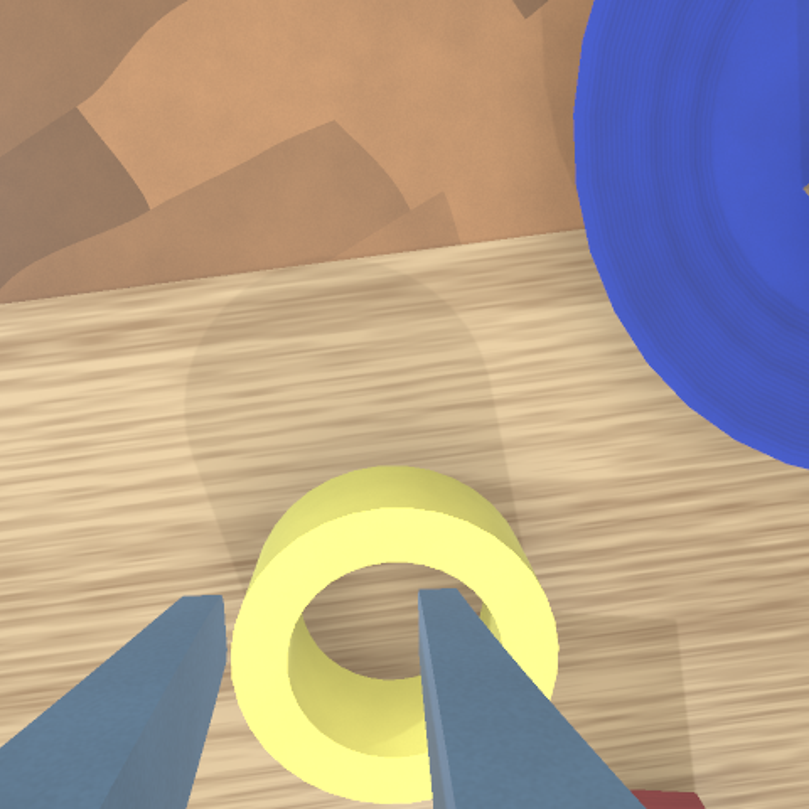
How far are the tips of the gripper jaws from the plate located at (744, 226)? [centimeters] About 22.7 cm from the plate located at (744, 226).
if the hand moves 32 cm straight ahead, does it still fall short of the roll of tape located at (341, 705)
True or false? false
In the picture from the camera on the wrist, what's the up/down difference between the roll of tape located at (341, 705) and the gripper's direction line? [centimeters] The roll of tape located at (341, 705) is 11.2 cm down.
